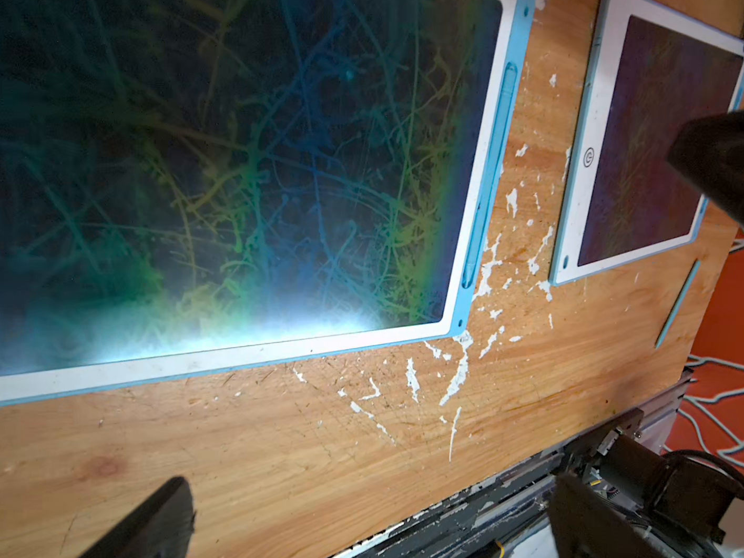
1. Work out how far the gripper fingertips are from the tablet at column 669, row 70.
38.5 cm
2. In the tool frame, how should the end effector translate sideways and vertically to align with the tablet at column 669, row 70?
24.6 cm right and 11.2 cm up
